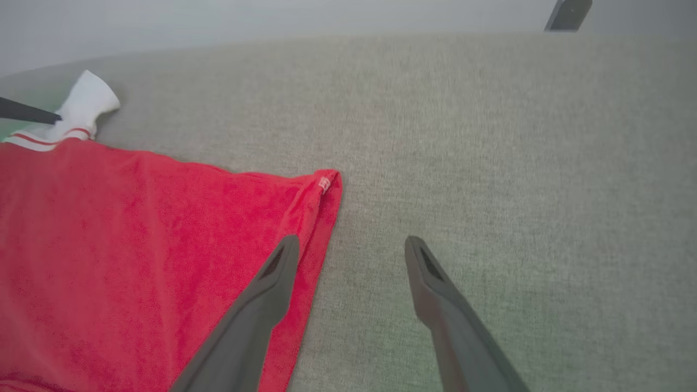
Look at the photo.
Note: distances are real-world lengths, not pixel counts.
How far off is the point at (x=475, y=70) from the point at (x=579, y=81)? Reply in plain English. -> The estimated distance from the point at (x=475, y=70) to the point at (x=579, y=81) is 7.4 cm.
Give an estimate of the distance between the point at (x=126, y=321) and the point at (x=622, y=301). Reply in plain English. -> distance from the point at (x=126, y=321) to the point at (x=622, y=301) is roughly 28.7 cm
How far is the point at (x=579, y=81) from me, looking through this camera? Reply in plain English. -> Relative to the camera, the point at (x=579, y=81) sits at a depth of 19.2 cm.
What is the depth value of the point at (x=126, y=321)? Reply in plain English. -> The estimated depth of the point at (x=126, y=321) from the camera is 16.8 cm.
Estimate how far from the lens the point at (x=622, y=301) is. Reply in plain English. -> The distance from the camera to the point at (x=622, y=301) comes out to 13.2 cm.
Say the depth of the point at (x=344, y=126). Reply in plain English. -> Along the camera's viewing axis, the point at (x=344, y=126) is 20.2 cm out.
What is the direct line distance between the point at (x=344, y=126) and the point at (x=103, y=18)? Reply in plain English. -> Taking depth into account, the point at (x=344, y=126) and the point at (x=103, y=18) are 59.0 cm apart.
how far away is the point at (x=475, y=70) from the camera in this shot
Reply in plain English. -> The point at (x=475, y=70) appears at a camera distance of 21.0 cm.
